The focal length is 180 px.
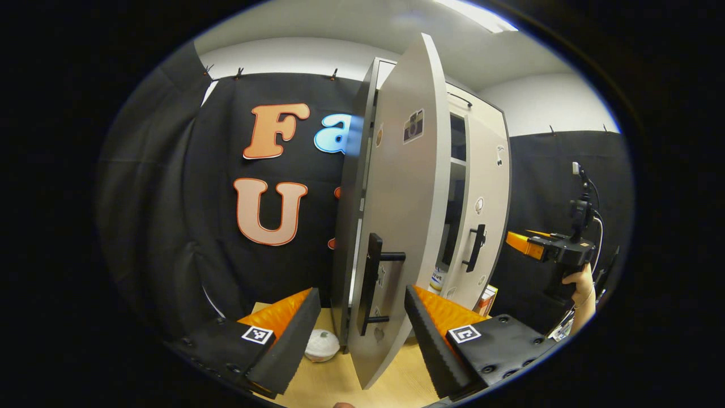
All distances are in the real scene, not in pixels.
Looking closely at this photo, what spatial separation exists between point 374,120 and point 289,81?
674 millimetres

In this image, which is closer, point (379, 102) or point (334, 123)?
point (379, 102)

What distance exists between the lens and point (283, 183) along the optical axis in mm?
675

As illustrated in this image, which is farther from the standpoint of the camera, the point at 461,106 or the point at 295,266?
the point at 295,266

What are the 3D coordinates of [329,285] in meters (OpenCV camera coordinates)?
(-0.153, 0.431, 0.778)

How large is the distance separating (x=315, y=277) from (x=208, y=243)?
0.54 metres

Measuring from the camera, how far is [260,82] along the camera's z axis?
597 mm

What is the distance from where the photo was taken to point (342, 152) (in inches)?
28.16

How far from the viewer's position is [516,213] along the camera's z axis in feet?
2.65

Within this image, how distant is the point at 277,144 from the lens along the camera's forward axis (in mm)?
657

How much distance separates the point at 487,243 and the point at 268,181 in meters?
0.85

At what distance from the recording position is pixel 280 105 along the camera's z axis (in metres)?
0.65

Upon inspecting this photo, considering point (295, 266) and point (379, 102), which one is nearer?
point (379, 102)

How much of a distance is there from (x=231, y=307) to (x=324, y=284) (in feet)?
1.82

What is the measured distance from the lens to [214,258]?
0.60m

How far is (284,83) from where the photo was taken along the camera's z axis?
638mm

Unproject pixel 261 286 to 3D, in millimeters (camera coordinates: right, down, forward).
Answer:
(-484, 443, 698)
